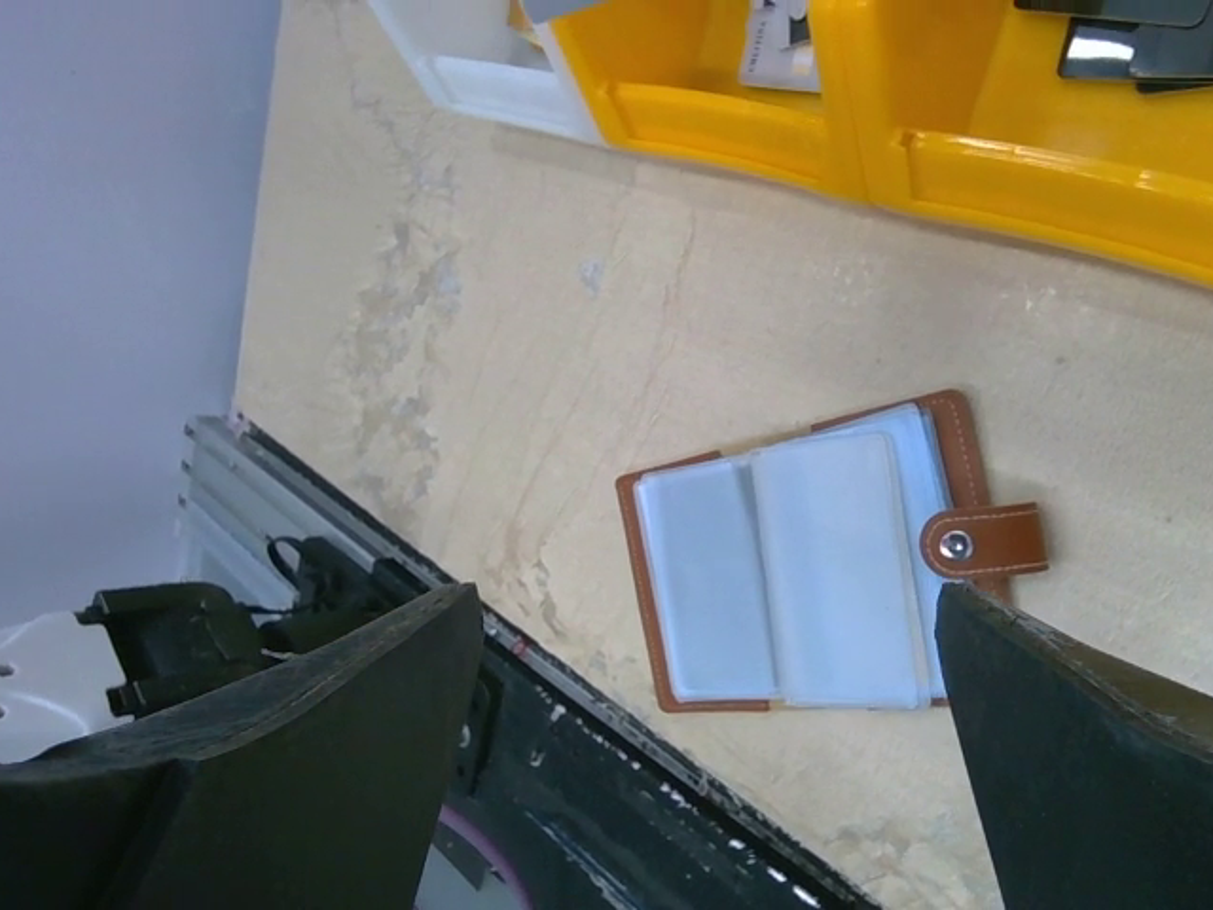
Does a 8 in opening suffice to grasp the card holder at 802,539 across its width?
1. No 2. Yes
2.
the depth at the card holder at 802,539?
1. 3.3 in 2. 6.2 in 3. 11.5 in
3.
